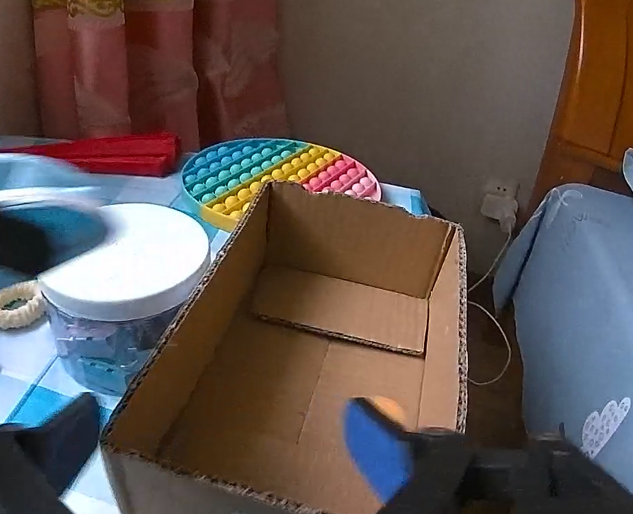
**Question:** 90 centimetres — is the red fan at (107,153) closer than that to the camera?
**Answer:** yes

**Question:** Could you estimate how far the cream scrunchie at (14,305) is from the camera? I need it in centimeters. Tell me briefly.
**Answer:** Depth: 30.9 centimetres.

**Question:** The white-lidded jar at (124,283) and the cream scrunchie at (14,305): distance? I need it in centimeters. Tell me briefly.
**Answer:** 13.3 centimetres

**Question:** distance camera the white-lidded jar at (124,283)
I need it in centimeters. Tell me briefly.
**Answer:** Looks like 24.2 centimetres.

